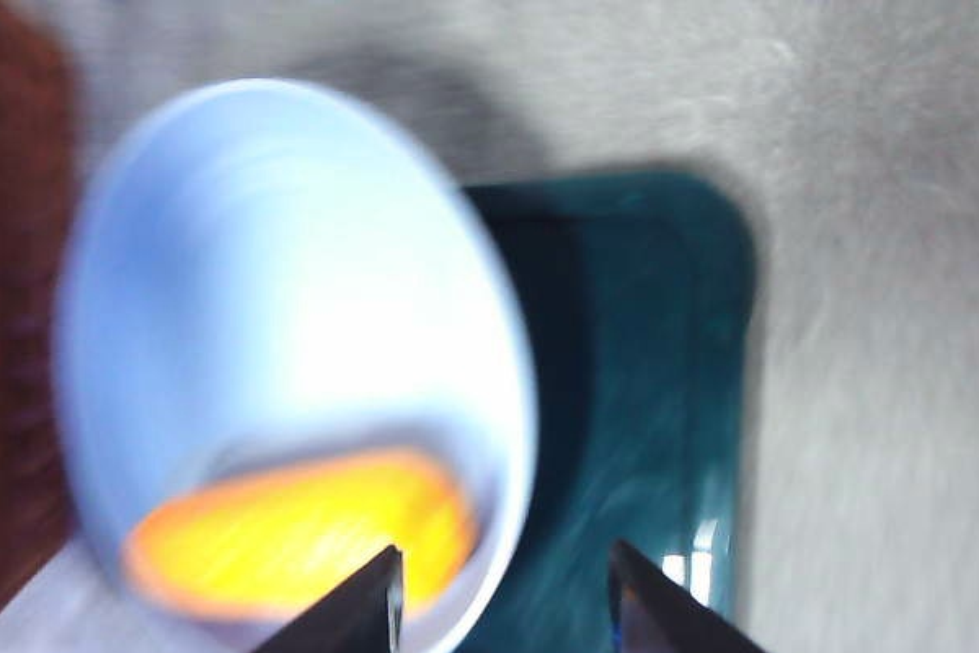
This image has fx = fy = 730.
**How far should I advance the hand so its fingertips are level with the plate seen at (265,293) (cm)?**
14.9 centimetres

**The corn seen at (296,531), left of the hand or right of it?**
left

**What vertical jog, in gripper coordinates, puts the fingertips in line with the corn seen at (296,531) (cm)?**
down: 3.9 centimetres

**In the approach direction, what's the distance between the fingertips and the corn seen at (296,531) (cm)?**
7.2 centimetres

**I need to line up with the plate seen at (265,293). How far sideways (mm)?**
left: 84 millimetres

